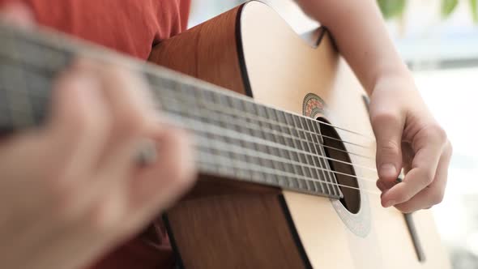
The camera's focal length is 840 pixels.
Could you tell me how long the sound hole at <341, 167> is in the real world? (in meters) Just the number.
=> 0.083
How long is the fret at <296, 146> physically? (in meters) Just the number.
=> 0.058
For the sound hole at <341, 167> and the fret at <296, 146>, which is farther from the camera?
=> sound hole
